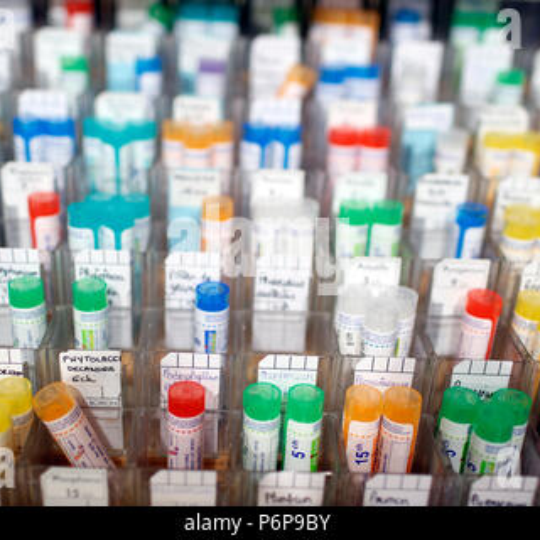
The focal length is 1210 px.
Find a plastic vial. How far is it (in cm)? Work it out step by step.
Location: (262, 427)
Opposite edges: (259, 471), (264, 383)
Span in the image = √((264 - 259)² + (471 - 383)²) = 88 px
Actual span ≈ 3.8 cm
Distance = focal length · actual span / span in the image = 1210 · 3.8 / 88 = 52.2 cm
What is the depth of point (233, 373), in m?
0.559
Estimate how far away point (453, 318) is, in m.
0.621
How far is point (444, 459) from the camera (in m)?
0.529
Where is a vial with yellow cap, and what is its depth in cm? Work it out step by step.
Location: (17, 407)
Opposite edges: (12, 377), (22, 448)
Span in the image = √((22 - 12)² + (448 - 377)²) = 72 px
Actual span ≈ 3.1 cm
Distance = focal length · actual span / span in the image = 1210 · 3.1 / 72 = 52.1 cm
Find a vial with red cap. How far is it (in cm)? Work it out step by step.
Location: (186, 426)
Opposite edges: (184, 469), (188, 382)
Span in the image = √((188 - 184)² + (469 - 382)²) = 87 px
Actual span ≈ 3.8 cm
Distance = focal length · actual span / span in the image = 1210 · 3.8 / 87 = 52.9 cm
